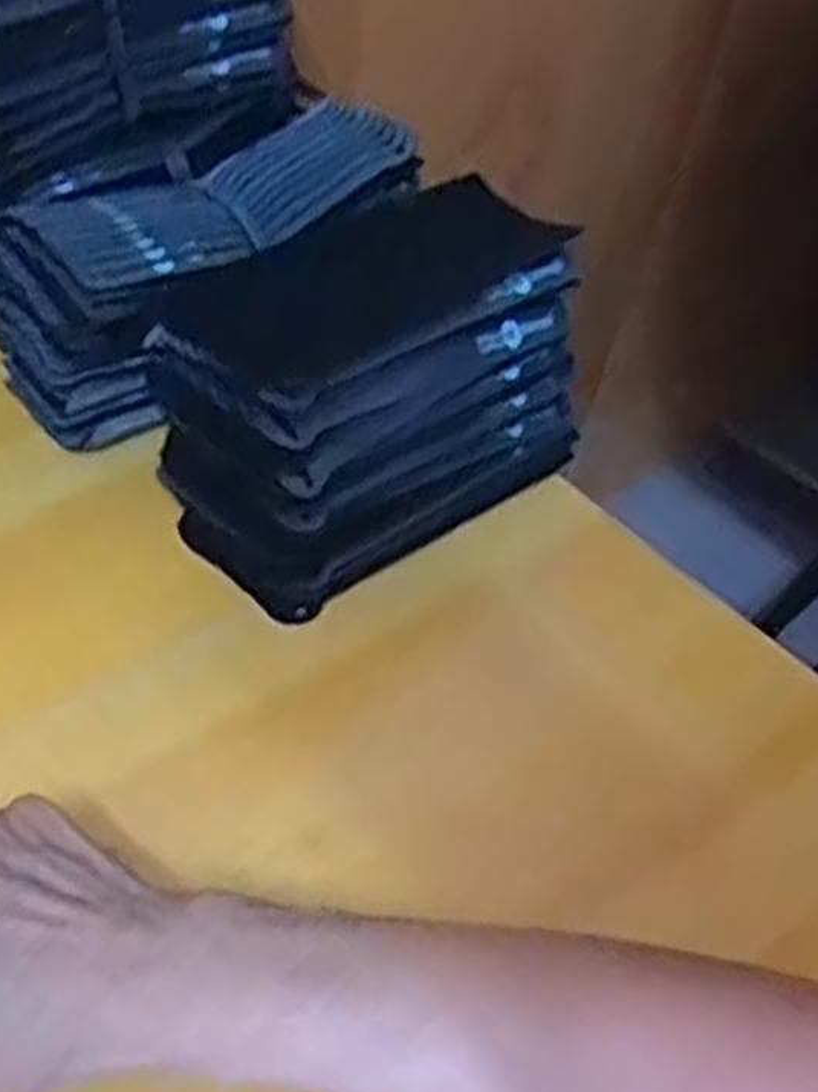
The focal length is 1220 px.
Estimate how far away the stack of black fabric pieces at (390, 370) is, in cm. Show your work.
Edges: (160, 455), (577, 282)
Physical size ≈ 20.8 cm
Size in pixels = √((577 - 160)² + (455 - 282)²) = 451 px
Distance = focal length × physical size / size in pixels = 1220 × 20.8 / 451 = 56.3 cm
